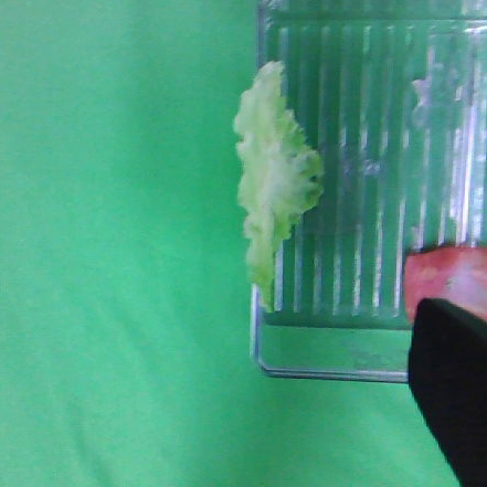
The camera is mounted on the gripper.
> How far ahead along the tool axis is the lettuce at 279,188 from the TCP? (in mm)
180
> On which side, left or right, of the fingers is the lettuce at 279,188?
right
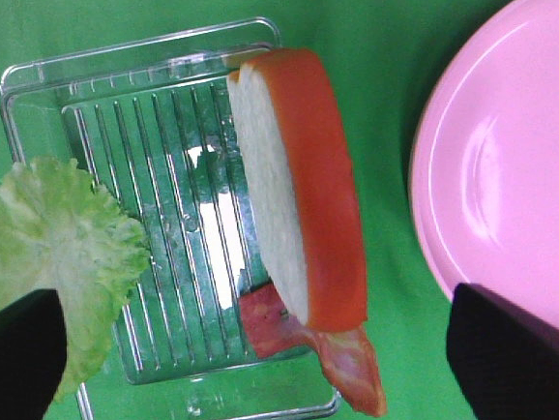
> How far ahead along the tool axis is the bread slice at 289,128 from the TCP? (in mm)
33
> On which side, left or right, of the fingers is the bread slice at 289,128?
right
